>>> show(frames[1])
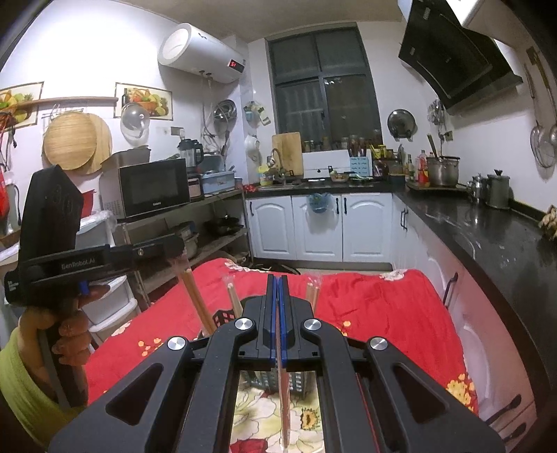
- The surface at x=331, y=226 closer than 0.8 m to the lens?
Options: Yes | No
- No
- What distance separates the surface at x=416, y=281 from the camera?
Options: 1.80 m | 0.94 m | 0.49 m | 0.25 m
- 0.49 m
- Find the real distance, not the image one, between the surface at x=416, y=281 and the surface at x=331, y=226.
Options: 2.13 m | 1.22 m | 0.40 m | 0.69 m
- 1.22 m
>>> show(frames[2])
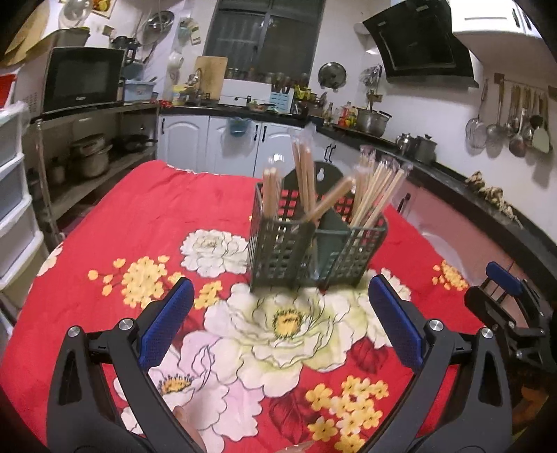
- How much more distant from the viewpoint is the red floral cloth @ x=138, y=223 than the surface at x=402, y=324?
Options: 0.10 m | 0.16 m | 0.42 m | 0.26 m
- 0.26 m
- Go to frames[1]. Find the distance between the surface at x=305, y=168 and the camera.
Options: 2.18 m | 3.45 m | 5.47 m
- 2.18 m
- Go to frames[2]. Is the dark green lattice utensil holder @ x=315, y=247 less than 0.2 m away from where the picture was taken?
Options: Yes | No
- No
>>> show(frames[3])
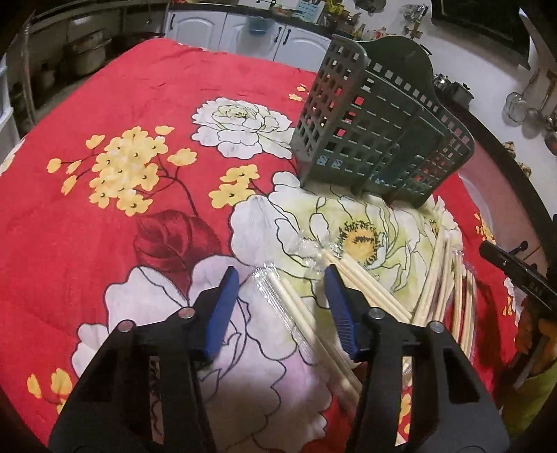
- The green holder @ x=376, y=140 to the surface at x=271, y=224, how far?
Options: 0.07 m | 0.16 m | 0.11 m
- 0.11 m
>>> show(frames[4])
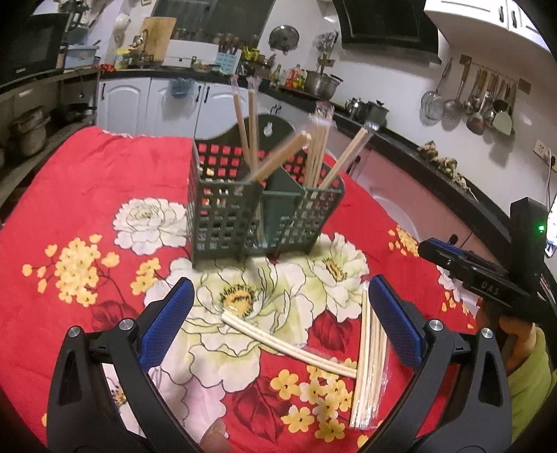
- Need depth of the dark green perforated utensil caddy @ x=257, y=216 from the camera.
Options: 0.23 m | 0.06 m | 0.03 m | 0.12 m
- 0.23 m
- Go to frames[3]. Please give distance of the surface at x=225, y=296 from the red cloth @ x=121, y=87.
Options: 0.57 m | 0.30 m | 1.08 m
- 0.30 m
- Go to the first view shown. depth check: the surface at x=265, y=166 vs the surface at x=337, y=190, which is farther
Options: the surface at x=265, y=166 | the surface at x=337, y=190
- the surface at x=265, y=166
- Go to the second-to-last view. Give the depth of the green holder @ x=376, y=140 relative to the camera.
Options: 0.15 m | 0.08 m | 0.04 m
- 0.15 m
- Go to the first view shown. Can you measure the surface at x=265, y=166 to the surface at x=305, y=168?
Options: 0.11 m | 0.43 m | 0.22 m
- 0.43 m
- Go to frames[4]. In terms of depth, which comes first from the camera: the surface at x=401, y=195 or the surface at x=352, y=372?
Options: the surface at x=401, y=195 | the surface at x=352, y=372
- the surface at x=352, y=372
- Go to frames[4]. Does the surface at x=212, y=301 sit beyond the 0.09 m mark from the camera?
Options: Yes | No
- Yes
